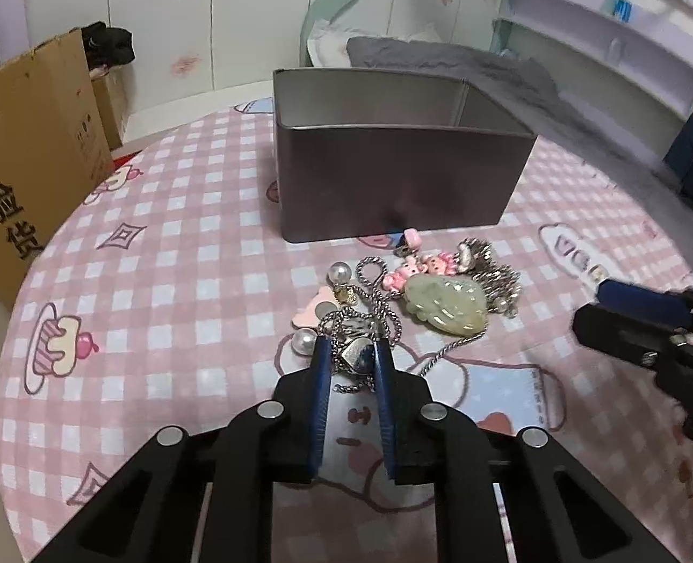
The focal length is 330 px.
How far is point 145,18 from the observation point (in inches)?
28.59

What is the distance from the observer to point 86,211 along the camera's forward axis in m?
0.175

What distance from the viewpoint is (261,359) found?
13.1cm

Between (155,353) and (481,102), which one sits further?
(481,102)

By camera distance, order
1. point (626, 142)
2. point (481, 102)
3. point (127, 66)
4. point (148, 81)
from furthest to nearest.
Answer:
point (626, 142), point (148, 81), point (127, 66), point (481, 102)

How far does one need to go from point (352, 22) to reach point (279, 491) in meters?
1.528

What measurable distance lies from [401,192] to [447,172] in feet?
0.086

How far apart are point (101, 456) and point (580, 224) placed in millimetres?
330

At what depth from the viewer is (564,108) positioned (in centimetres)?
101.5

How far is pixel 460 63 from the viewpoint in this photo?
1.053 m

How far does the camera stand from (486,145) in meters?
0.147

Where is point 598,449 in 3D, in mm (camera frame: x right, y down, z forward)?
(118, 82, 108)

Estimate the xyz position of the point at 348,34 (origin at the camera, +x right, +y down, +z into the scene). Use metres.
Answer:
(0.004, -1.005, 1.081)

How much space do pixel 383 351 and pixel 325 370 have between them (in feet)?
0.074

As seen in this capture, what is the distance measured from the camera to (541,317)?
6.11 inches

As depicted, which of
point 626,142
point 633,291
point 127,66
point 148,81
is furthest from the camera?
point 626,142

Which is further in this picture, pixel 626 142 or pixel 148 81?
pixel 626 142

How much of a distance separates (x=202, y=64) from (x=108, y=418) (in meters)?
1.331

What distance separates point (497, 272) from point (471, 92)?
0.442 ft

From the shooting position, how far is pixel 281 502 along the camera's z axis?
0.316 ft

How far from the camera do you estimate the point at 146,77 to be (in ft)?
2.966

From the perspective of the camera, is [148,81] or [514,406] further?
[148,81]

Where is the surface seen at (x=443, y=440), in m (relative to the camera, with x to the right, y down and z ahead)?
(0.022, 0.037, 0.069)
